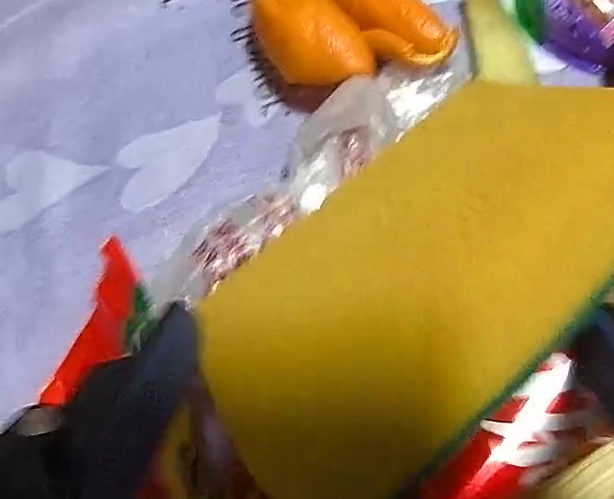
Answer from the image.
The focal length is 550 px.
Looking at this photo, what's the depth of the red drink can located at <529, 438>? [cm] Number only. 11.3
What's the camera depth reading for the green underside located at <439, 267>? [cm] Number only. 10.0
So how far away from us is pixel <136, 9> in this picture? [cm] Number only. 24.0
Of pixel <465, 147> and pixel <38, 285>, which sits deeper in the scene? pixel <38, 285>
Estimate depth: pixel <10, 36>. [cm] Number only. 25.3
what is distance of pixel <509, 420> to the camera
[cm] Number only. 11.3
